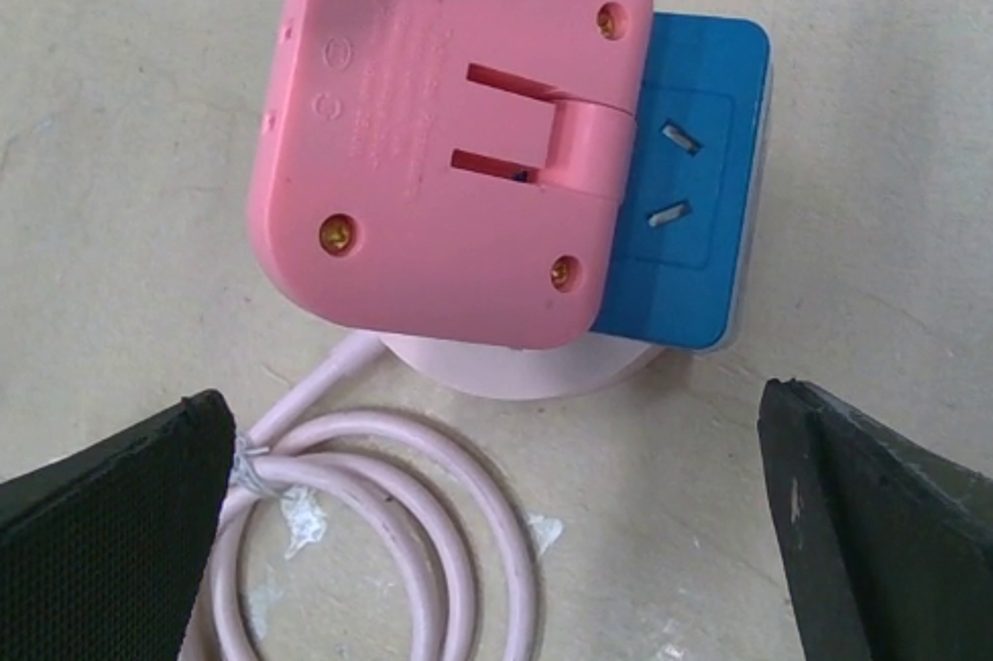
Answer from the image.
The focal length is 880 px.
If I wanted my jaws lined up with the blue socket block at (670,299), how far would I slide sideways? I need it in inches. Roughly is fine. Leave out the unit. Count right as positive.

+1

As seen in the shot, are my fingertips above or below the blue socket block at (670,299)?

below

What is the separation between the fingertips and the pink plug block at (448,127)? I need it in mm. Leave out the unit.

49

